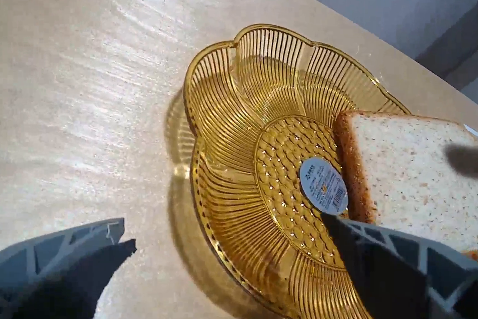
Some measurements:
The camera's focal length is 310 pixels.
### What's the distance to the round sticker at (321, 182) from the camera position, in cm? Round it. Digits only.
20

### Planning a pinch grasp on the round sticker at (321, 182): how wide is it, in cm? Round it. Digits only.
4

